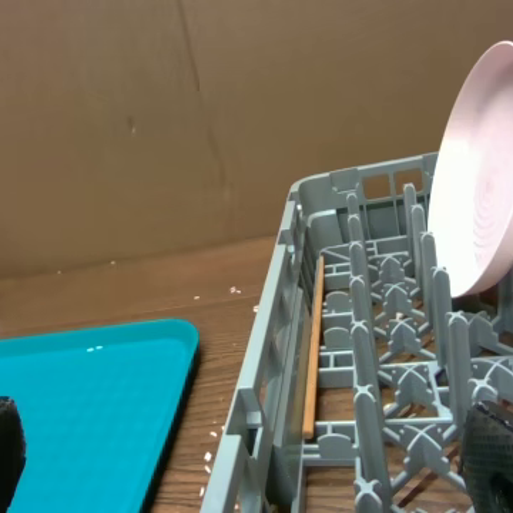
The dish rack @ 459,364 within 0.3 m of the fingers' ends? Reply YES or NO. YES
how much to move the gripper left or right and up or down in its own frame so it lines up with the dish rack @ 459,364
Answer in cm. right: 12.2, down: 9.2
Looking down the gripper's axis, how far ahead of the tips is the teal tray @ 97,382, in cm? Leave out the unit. 27.3
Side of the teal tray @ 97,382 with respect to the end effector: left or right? left
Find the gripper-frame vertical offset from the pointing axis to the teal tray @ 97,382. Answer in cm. down: 21.9
